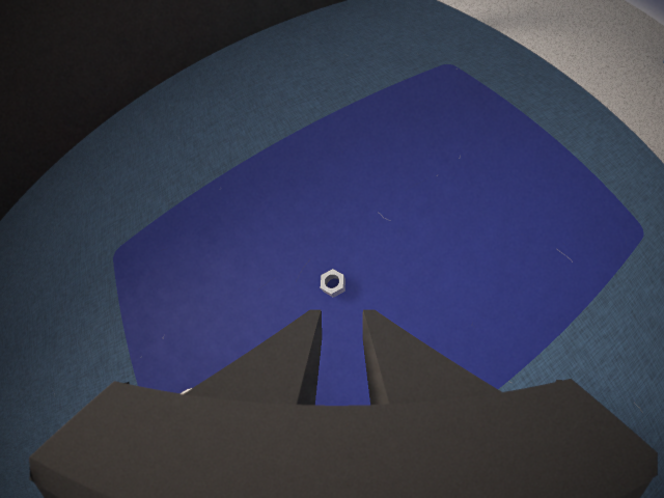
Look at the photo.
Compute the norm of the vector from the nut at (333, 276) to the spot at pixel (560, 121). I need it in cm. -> 34.0
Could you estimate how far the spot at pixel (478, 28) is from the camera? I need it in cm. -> 43.4
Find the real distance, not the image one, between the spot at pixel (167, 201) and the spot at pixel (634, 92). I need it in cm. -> 234.2
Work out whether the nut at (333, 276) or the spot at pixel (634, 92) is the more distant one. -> spot at pixel (634, 92)
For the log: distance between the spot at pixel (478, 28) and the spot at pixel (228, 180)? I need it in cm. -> 49.1
